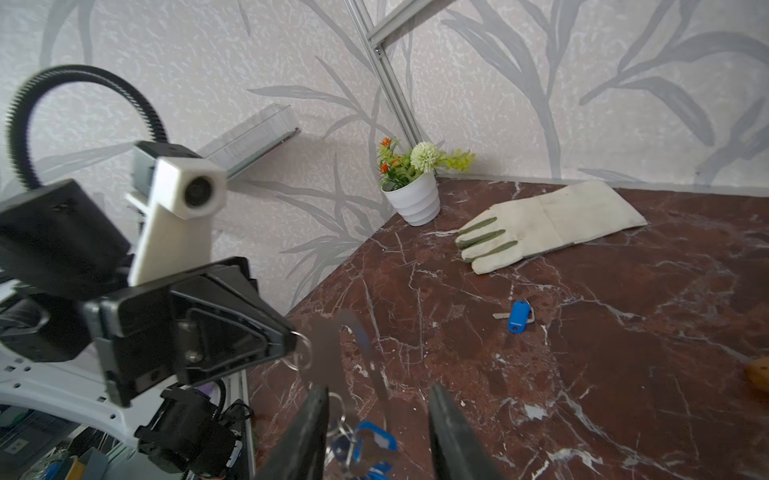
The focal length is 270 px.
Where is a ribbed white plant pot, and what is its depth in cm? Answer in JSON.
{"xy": [415, 201], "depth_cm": 62.8}
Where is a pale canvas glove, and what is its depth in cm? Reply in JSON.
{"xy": [524, 227], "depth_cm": 47.0}
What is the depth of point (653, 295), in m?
0.314
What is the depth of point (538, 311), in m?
0.370
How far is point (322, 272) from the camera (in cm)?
81.7
